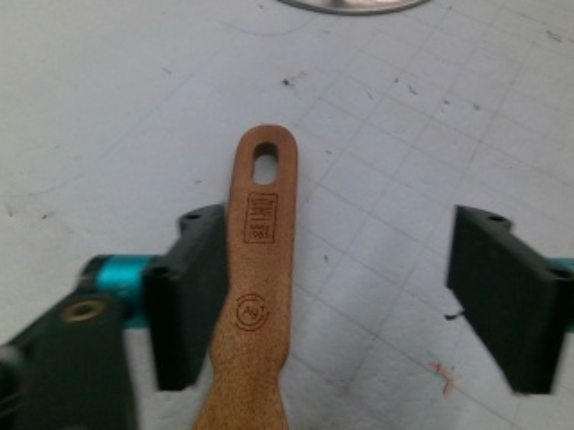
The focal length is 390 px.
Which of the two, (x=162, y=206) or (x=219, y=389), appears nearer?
(x=219, y=389)

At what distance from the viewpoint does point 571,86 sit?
18.0cm

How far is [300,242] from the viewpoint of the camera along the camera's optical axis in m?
0.14

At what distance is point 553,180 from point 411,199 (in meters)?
0.06

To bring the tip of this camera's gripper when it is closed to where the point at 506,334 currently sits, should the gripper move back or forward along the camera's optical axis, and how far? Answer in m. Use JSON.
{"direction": "back", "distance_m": 0.036}

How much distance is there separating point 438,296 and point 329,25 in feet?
0.48

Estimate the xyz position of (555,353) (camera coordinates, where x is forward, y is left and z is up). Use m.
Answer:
(0.067, -0.048, -0.025)

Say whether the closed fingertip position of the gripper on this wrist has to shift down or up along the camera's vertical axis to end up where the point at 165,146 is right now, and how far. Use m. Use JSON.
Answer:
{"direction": "up", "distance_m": 0.035}

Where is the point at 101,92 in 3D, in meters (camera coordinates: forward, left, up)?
(0.174, 0.082, 0.055)

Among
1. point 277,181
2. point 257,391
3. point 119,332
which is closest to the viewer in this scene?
point 119,332

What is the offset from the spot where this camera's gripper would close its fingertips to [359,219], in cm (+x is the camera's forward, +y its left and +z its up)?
(3.3, -1.3, 0.5)

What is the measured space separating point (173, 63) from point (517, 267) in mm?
169

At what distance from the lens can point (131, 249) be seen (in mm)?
139

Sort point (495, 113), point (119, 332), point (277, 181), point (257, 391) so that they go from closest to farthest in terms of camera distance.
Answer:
point (119, 332), point (257, 391), point (277, 181), point (495, 113)

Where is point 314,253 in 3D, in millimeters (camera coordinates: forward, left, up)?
(139, -10, -14)

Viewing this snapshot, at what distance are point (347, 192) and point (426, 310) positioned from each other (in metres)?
0.05

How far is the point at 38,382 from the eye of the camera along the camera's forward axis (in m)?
0.05

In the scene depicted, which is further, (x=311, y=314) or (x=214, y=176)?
(x=214, y=176)

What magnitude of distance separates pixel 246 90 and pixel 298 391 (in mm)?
126

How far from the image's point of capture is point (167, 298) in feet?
0.23

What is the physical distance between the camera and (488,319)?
3.23 inches

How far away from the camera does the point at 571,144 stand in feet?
0.54

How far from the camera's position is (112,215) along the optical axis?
145 millimetres

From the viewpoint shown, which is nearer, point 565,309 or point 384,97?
point 565,309

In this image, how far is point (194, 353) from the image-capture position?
0.07 m

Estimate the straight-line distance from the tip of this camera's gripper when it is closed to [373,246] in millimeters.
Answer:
33

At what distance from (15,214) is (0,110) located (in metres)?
0.06
